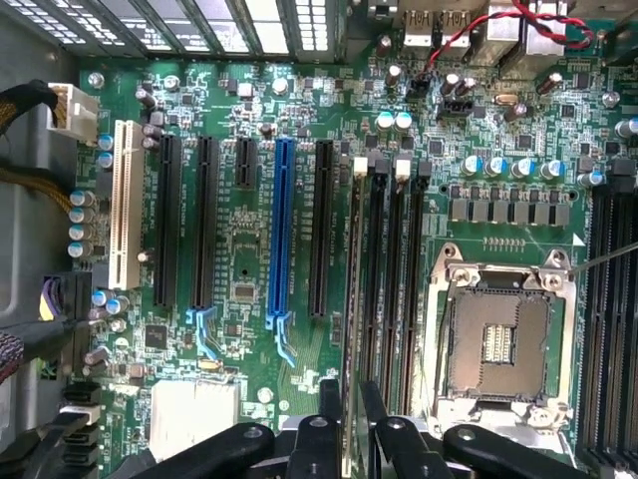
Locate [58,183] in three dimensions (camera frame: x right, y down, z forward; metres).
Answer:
(-0.136, -0.032, 0.203)

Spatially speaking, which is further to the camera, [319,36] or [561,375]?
[561,375]

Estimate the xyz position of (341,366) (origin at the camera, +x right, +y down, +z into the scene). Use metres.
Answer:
(0.012, 0.065, 0.209)

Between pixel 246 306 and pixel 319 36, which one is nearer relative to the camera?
pixel 319 36

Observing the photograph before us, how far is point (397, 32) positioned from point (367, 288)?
13.3cm

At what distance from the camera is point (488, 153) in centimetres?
20.4

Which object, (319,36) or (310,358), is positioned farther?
(310,358)

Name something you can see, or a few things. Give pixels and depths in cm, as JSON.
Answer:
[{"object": "motherboard", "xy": [250, 250], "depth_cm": 21.1}, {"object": "processor socket", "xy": [498, 340], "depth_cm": 20.5}]

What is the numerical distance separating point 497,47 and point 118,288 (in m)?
0.220

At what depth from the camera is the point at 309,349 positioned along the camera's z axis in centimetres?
21.1

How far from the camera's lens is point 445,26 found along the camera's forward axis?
189mm

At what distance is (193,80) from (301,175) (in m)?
0.078

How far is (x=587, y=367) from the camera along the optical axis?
202 millimetres

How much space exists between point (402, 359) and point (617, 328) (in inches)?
4.41

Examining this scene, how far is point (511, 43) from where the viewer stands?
0.585 ft

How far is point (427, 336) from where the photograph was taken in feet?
0.678

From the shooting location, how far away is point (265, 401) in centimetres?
21.2

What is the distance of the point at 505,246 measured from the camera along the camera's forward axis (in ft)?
0.672
